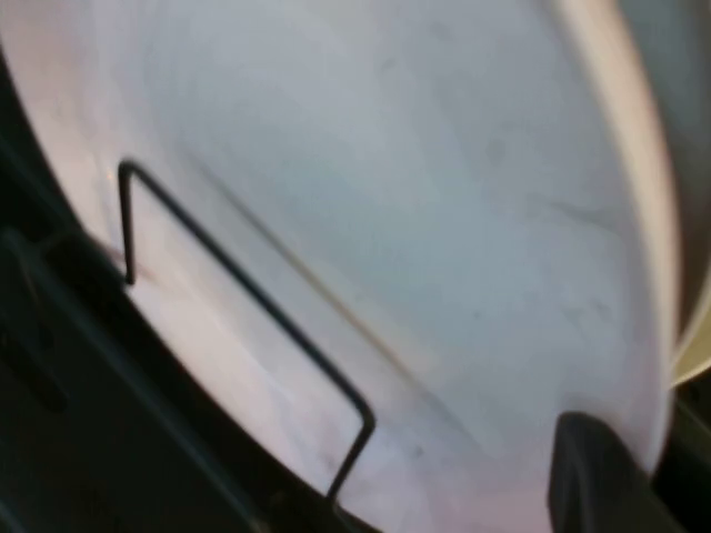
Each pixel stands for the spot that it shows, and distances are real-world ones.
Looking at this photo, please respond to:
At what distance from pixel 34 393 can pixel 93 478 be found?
36 mm

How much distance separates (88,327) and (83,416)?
33 mm

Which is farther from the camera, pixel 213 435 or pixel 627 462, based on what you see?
pixel 213 435

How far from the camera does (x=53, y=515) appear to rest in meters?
0.217

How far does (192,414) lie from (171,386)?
13mm

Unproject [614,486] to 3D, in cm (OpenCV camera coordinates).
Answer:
(3.5, 2.8, 8.7)

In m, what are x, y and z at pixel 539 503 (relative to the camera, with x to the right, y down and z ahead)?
(0.041, 0.049, 0.143)

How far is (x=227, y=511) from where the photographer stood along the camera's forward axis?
23.0 cm

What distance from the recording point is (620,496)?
0.085 metres

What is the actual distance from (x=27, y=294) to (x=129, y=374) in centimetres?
4.8

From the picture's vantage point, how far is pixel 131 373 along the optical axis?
0.792 ft

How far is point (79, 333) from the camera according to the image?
24.3 centimetres

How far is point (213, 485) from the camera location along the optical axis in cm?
23.2

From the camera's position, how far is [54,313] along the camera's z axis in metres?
0.244

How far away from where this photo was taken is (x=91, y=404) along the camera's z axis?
0.235 m

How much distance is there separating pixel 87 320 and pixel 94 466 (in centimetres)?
5.2

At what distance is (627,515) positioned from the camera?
81 mm

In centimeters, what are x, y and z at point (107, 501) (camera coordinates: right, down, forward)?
(-7.9, 7.5, 22.3)

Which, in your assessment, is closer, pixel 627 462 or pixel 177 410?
pixel 627 462

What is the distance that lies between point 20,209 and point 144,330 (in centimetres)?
6.8
